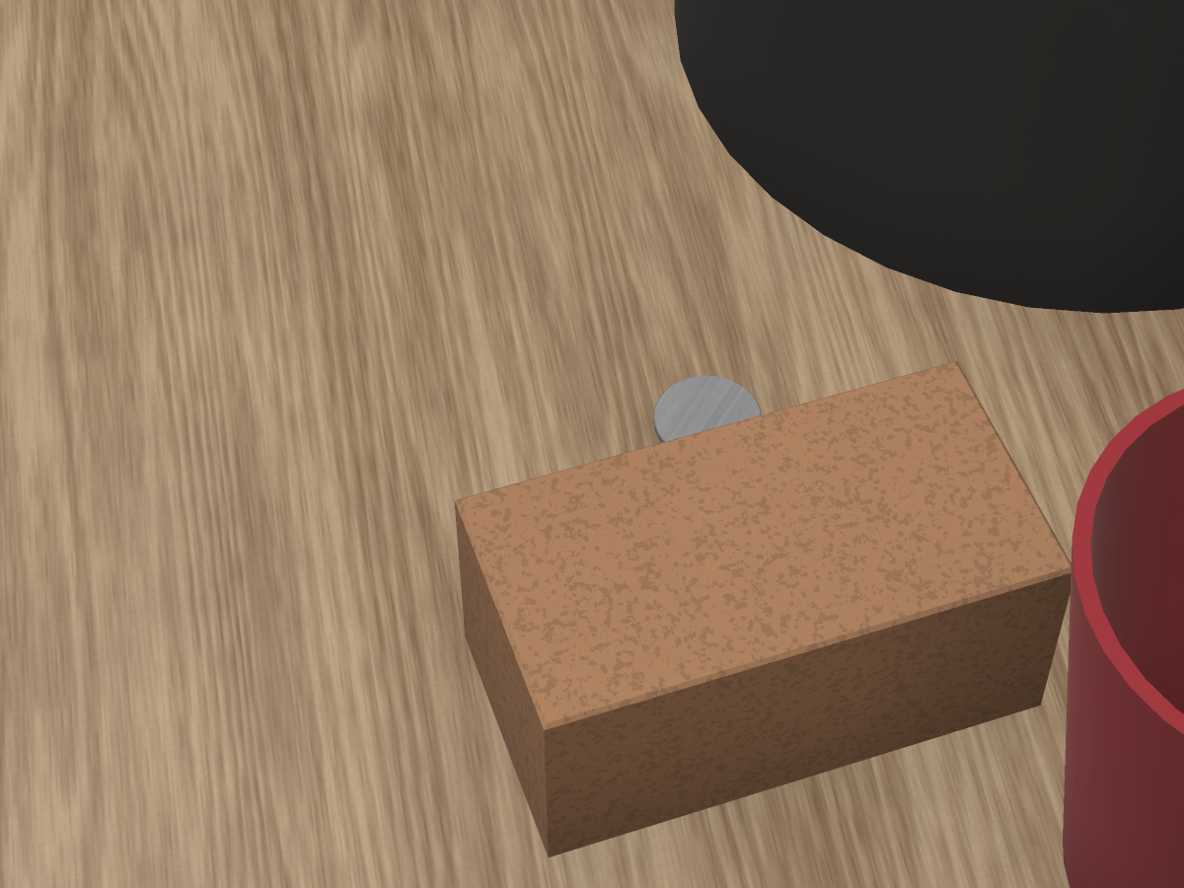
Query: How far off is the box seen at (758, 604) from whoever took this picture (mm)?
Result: 461 millimeters
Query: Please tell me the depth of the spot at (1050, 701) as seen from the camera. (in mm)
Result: 505 millimeters
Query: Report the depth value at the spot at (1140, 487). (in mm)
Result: 433 millimeters
